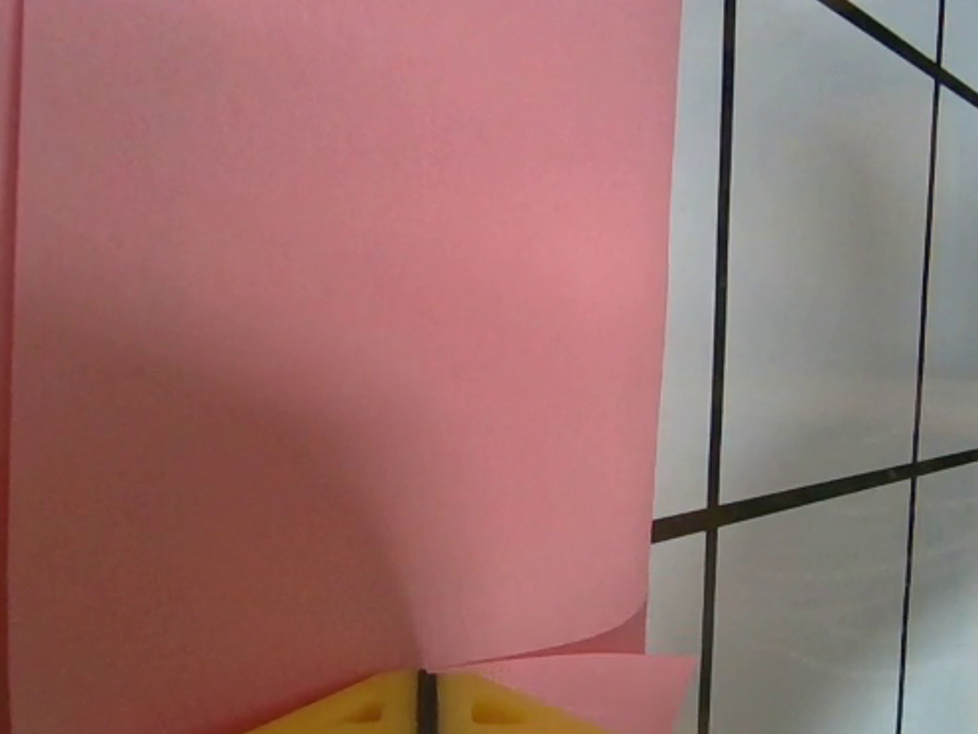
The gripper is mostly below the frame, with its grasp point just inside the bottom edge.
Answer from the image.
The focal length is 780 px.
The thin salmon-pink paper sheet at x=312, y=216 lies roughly 2.3in from the fingertips.
